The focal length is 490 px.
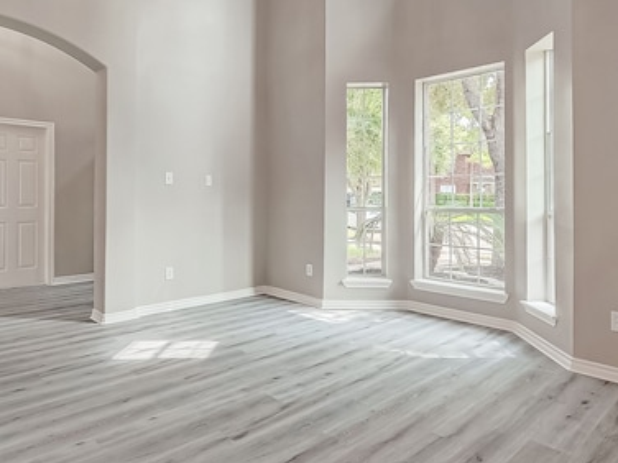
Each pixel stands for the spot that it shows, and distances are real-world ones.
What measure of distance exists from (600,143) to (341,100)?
7.85 feet

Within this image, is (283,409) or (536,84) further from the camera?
(536,84)

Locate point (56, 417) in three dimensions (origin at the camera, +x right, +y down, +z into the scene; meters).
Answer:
(-1.31, 0.96, 2.52)

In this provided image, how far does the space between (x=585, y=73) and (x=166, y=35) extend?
362cm

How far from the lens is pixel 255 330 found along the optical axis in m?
4.24

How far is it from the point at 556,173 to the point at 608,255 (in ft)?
2.29

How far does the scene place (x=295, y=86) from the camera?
5234mm

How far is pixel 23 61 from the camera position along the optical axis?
5.66 meters

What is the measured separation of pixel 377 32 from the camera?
4915 mm

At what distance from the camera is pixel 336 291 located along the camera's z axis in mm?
5128

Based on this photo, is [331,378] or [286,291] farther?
[286,291]

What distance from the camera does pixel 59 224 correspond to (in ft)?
20.5

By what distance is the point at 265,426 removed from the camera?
2542mm

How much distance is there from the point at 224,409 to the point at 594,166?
279 cm

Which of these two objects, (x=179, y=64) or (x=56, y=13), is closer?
(x=56, y=13)

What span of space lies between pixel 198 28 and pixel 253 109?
3.51ft

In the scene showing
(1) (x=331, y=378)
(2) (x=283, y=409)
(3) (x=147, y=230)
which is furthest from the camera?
(3) (x=147, y=230)

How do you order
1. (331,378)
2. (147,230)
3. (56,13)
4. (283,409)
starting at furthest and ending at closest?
(147,230) → (56,13) → (331,378) → (283,409)

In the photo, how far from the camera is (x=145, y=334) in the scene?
4050 millimetres

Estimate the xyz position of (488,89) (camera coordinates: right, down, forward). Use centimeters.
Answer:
(160, -129, 450)

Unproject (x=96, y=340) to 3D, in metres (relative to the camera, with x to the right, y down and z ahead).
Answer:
(-1.70, 0.86, 3.84)

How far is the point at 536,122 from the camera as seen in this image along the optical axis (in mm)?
4081

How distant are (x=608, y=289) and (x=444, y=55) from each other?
2437 mm
